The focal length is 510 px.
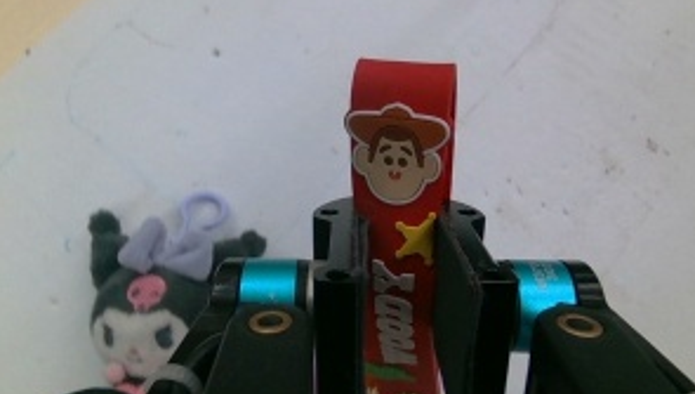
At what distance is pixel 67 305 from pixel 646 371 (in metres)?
0.306

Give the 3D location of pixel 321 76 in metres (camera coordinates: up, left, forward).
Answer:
(0.077, 0.017, 0.331)

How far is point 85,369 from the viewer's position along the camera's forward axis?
282 mm

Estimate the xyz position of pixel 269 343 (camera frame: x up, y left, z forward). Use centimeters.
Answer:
(-1.9, 1.0, 6.6)

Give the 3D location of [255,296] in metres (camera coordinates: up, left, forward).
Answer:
(-0.017, 0.015, 0.085)

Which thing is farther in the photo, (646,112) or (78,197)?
(646,112)

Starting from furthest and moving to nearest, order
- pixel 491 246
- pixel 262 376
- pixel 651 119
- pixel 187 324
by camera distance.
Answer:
pixel 651 119 > pixel 491 246 > pixel 187 324 > pixel 262 376

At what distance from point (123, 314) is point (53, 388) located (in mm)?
87

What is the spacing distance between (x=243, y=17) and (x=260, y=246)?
0.515ft

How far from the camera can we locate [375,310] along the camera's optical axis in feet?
0.391

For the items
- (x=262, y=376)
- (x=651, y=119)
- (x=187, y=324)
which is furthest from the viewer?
(x=651, y=119)

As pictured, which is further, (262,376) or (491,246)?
(491,246)

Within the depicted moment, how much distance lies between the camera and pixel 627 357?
64 mm

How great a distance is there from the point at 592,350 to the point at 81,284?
29.7 cm

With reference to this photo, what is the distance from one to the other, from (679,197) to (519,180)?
10.0 cm

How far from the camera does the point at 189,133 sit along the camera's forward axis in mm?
319

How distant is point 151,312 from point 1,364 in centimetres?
11.9

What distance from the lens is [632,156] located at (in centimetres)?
32.2

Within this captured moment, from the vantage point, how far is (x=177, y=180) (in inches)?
12.25

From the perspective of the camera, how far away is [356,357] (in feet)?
0.264

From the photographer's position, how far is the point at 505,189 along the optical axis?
315 mm

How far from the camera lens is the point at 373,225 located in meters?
0.106
